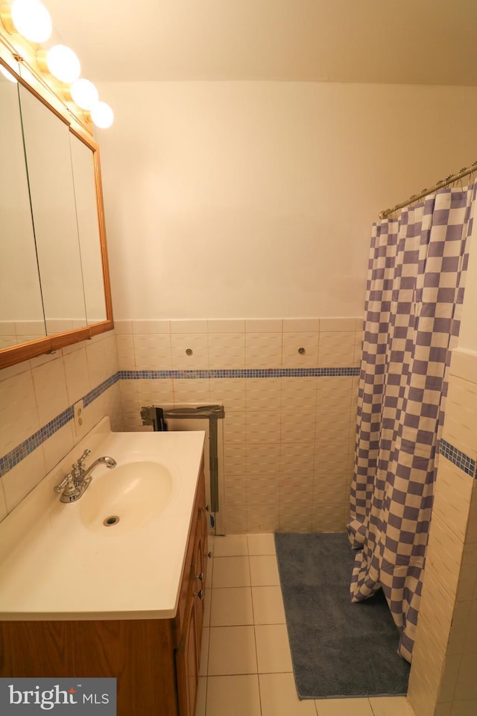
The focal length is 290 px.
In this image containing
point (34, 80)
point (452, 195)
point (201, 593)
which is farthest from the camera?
point (201, 593)

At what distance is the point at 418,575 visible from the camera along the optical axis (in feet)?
4.16

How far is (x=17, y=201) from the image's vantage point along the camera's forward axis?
0.85 metres

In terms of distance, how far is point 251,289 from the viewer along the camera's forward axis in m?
1.64

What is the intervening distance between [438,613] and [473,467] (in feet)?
1.87

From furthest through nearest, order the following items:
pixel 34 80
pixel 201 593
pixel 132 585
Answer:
1. pixel 201 593
2. pixel 34 80
3. pixel 132 585

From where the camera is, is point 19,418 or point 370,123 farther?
point 370,123

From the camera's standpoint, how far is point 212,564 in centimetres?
172

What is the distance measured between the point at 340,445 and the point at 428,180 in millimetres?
1575

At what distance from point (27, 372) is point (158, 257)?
0.91 meters

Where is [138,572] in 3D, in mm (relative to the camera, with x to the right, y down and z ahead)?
(-259, 553, 758)

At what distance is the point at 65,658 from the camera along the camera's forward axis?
0.70 m

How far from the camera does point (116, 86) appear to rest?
1434 millimetres

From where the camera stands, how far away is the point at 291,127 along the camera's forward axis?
59.3 inches

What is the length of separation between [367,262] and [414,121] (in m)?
0.73

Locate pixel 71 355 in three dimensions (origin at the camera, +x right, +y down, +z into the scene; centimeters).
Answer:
(-68, -1, 119)

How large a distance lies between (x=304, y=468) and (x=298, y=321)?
0.92m

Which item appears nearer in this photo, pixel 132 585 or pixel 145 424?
pixel 132 585

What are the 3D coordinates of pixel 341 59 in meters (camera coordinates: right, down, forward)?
(0.47, -1.36, 1.34)

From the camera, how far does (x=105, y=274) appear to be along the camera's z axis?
1.45 m

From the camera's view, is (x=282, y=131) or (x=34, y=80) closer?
(x=34, y=80)

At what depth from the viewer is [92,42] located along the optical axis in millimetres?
1219

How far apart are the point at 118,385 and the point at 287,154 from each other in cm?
156
